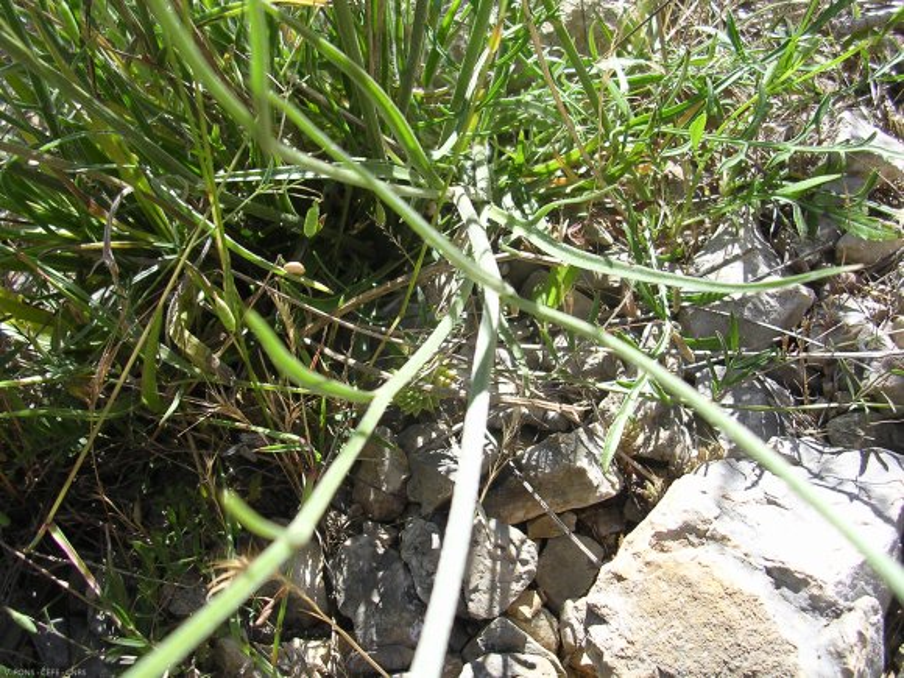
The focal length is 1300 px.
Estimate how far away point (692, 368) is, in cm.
68.0
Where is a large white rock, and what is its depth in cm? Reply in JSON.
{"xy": [747, 309], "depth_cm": 68.5}
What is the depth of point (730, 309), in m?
0.688
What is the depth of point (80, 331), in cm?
66.7
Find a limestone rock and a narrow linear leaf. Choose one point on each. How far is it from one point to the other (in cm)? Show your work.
Limestone rock: at (555, 477), depth ≈ 65.2 cm
Narrow linear leaf: at (298, 367), depth ≈ 41.8 cm
Gap across the image ≈ 11.8 cm
Depth gap = 65.2 − 41.8 = 23.4 cm
Total distance = √(gap across the image² + depth gap²) = √(11.8² + 23.4²) = 26.2 cm
